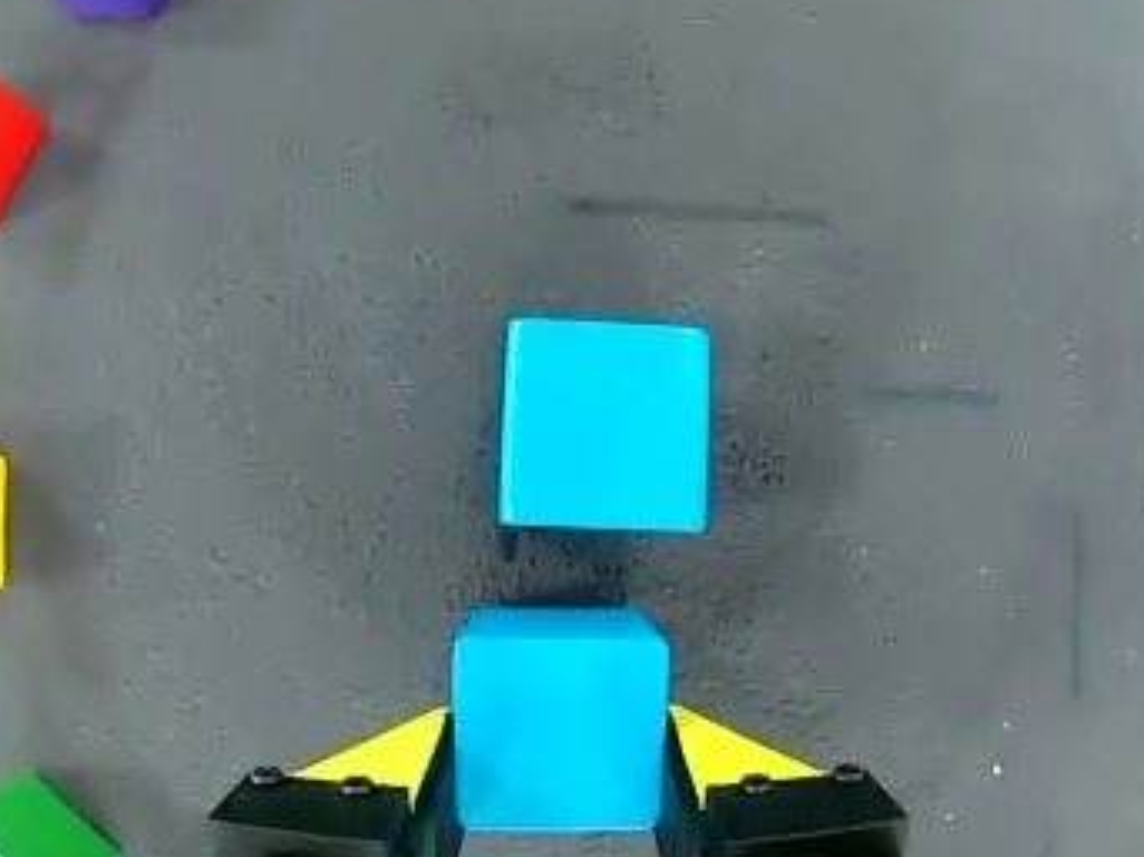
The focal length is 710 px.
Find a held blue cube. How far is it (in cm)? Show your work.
Pixel: (556, 724)
Edges: (451, 718), (669, 724)
Size in pixels = √((669 − 451)² + (724 − 718)²) = 218 px
True size ≈ 2.9 cm
Distance = focal length × true size / size in pixels = 710 × 2.9 / 218 = 9.4 cm
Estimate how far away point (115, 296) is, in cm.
12.6
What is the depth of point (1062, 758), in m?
0.132
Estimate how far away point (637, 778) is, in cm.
9.0
